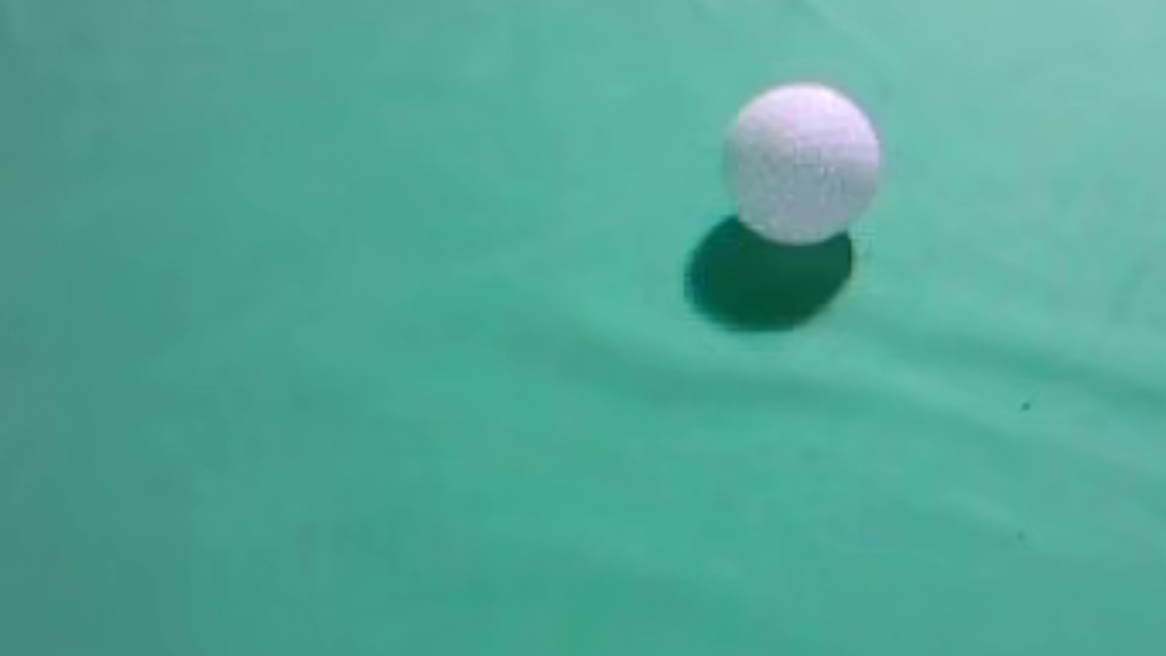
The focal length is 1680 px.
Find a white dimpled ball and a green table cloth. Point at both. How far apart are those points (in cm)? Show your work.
White dimpled ball: pixel (801, 145), depth ≈ 40.5 cm
Green table cloth: pixel (138, 182), depth ≈ 46.2 cm
Offset across the image ≈ 17.6 cm
Depth offset = 46.2 − 40.5 = 5.7 cm
Total distance = √(offset across the image² + depth offset²) = √(17.6² + 5.7²) = 18.5 cm
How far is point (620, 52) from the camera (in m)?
0.502
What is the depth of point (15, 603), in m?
0.358
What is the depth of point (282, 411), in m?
0.397
